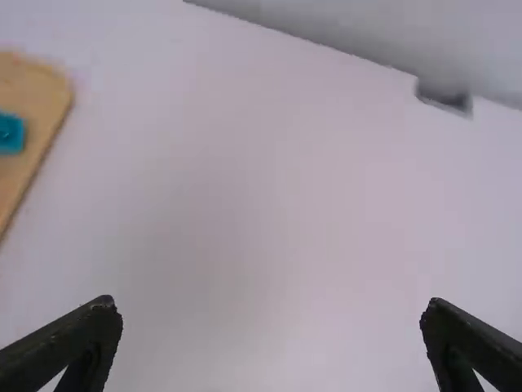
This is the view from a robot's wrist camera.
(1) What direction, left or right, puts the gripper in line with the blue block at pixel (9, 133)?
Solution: To center on the blue block at pixel (9, 133), the arm must translate left.
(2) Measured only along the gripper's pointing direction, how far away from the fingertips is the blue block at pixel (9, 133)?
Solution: In the gripper's forward direction, the gap from the tips to the blue block at pixel (9, 133) measures 20.1 cm.
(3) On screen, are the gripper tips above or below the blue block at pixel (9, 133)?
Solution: In the photo, the gripper tips are below the blue block at pixel (9, 133).
